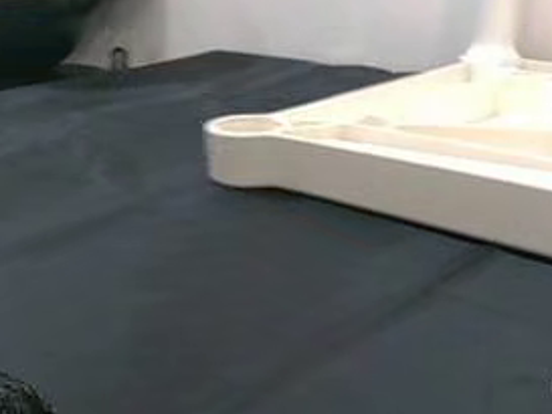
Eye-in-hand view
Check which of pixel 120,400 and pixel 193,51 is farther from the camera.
Pixel 193,51.
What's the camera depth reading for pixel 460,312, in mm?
About 366 mm.
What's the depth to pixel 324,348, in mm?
About 339 mm.
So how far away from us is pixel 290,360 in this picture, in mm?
About 328 mm.
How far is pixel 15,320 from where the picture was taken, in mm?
About 363 mm.
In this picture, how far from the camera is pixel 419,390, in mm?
About 307 mm.
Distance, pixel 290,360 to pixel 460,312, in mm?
About 87 mm.
